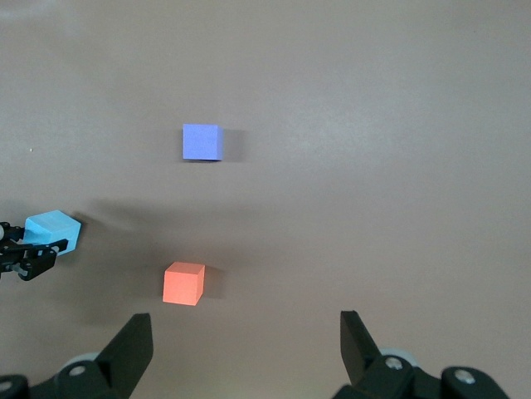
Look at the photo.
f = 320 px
Prompt: Tallying items from right to left across the image, does the orange block at (x=183, y=278) get tallied before the blue block at (x=48, y=228)?
Response: yes

Prompt: If I stand where the camera is, which way do I move my hand to go from the blue block at (x=48, y=228) to the orange block at (x=183, y=278), right or left?
Response: right

